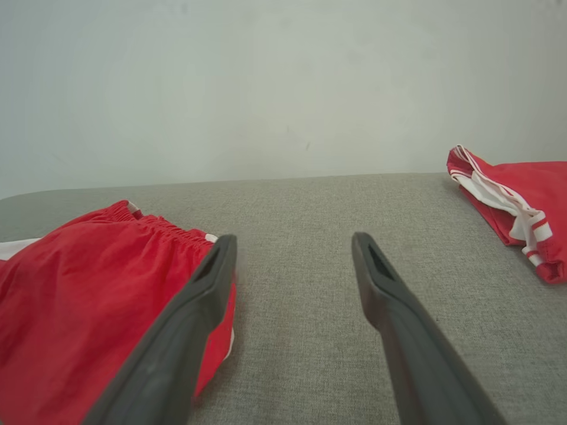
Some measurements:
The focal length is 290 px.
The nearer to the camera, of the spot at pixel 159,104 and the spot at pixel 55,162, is the spot at pixel 159,104.
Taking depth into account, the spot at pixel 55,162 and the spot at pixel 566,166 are 35.8 inches apart.
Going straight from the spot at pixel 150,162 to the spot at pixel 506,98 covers 26.1 inches.
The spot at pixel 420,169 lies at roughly 20.4 inches from the camera.
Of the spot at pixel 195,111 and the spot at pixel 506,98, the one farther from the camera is the spot at pixel 195,111.
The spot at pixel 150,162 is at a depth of 24.9 inches.
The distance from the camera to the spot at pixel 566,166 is 11.0 inches.
